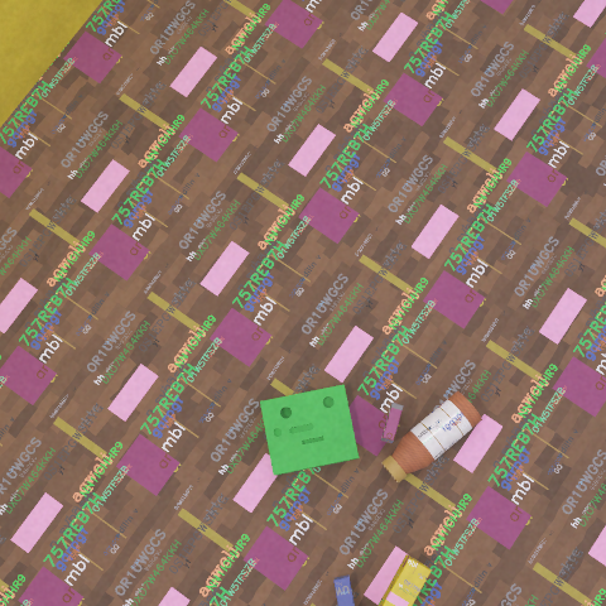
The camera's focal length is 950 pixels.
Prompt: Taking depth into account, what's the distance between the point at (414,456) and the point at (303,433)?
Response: ~0.13 m

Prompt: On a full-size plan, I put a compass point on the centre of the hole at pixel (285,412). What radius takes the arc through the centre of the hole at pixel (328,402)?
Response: ~0.05 m

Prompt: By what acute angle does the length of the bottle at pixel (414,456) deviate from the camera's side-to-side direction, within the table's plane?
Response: ~39 deg

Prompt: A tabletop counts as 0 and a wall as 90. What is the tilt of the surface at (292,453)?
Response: ~0 deg

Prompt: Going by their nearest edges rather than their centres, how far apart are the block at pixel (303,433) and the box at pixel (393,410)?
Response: ~0.03 m

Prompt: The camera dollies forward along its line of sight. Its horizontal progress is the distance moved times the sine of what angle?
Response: ~12 deg

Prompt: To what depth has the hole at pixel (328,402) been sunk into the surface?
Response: ~0.01 m

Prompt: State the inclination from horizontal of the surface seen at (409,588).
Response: ~0 deg

